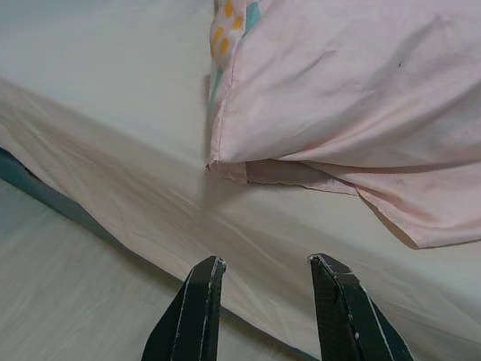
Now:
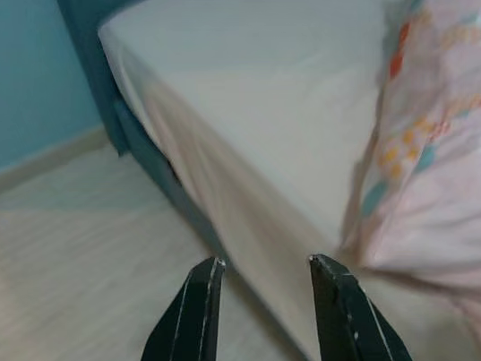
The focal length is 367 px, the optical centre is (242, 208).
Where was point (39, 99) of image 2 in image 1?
out of view
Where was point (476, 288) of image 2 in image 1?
[354, 150]
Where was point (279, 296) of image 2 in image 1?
[181, 259]
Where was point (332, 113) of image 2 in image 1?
[167, 34]
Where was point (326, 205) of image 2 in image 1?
[180, 129]
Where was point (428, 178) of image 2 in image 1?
[257, 36]
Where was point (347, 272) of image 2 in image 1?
on the gripper
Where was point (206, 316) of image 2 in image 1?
on the gripper
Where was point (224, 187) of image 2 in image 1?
[73, 158]
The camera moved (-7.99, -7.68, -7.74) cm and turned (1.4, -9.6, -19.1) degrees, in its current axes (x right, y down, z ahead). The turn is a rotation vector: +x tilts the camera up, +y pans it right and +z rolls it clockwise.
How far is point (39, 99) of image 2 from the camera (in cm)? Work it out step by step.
In image 1: out of view, so can't triangulate
Estimated depth ≈ 91.0 cm
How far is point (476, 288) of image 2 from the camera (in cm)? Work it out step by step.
In image 1: (354, 150)
Lens distortion: small
With the camera's turn undone = (354, 150) rotated by (-1.4, 9.6, 19.1) degrees = (437, 208)
Shift in y = 208 − 288 = -80 px
Pixels from centre = 208 − 208 = 0 px
Depth = (focal length × move down − pixels from centre × move ahead) ÷ shift = (367 × (-7.68) − 0 × (-7.74)) ÷ (-80) = (-2818.56 − 0) ÷ (-80) = -2818.56 ÷ (-80) = 35.2 cm
